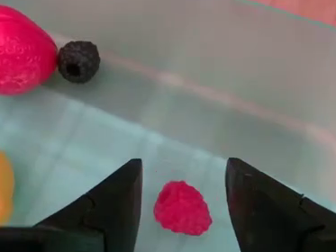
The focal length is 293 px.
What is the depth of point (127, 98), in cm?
17.4
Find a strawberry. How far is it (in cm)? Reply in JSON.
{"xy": [4, 49], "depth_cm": 13.6}
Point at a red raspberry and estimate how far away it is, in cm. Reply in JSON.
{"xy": [183, 208], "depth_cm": 13.1}
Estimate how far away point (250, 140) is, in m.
0.168
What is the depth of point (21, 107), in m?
0.167
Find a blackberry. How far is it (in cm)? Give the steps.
Location: (77, 60)
Edges: (57, 61), (100, 61)
Size in pixels = 100 − 57 = 43 px
Real size ≈ 2.4 cm
Depth = focal length × real size / size in pixels = 293 × 2.4 / 43 = 16.4 cm
